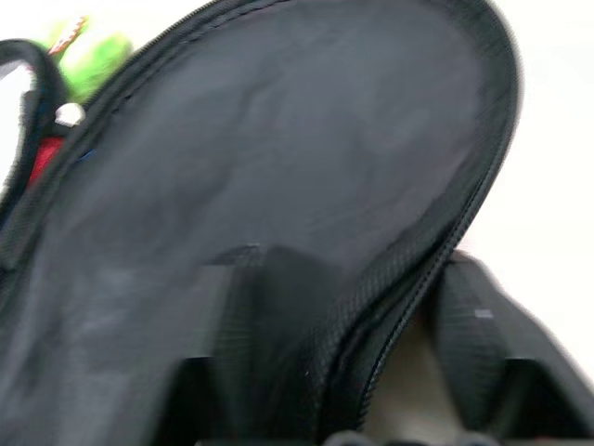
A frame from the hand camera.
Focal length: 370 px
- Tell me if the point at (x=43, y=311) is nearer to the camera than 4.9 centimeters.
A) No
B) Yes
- A) No
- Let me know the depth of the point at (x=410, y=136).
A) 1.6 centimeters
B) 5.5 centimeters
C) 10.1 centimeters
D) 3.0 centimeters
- C) 10.1 centimeters
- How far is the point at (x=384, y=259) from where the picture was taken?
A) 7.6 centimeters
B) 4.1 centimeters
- A) 7.6 centimeters
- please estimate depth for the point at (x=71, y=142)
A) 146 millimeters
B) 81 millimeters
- A) 146 millimeters
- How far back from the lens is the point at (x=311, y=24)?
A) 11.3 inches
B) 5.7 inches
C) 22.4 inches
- B) 5.7 inches
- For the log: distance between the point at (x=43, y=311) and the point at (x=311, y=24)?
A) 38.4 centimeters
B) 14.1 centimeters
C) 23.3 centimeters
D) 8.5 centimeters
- B) 14.1 centimeters
